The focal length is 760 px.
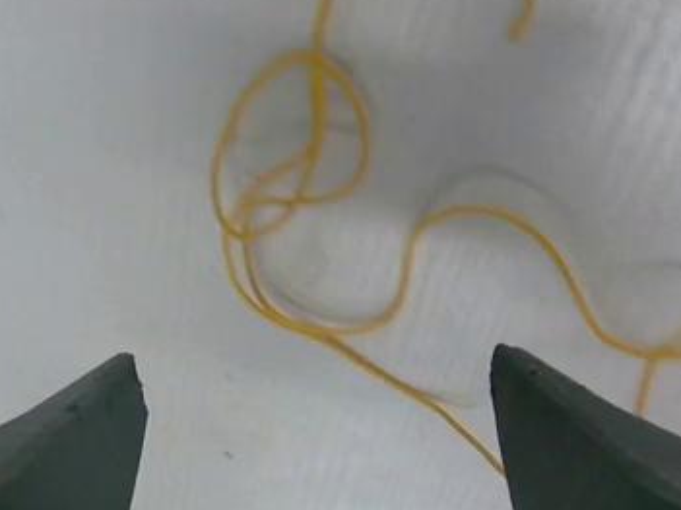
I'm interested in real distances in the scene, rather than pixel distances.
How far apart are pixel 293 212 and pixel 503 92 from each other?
0.063m

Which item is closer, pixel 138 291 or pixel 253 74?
pixel 253 74

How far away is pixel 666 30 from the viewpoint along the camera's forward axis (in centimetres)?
17.8

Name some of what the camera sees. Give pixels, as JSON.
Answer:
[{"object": "yellow cable", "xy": [342, 169]}]

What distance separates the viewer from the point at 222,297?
0.222 meters

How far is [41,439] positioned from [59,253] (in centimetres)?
13.9

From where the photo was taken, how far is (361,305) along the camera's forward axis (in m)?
0.214

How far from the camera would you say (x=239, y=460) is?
240 millimetres

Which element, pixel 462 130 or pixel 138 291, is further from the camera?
pixel 138 291

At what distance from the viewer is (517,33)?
184 mm

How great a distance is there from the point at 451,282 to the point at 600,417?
0.345 ft

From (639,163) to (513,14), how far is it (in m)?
0.048

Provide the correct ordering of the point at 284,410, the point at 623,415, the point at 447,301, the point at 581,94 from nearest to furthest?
the point at 623,415 < the point at 581,94 < the point at 447,301 < the point at 284,410

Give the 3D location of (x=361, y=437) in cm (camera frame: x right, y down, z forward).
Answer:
(0.6, 5.6, 22.9)

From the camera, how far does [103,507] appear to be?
11.7 cm

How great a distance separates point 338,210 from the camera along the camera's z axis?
0.677ft

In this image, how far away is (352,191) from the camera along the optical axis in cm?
20.4

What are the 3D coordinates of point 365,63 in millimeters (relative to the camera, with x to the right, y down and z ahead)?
(6, -48, 192)
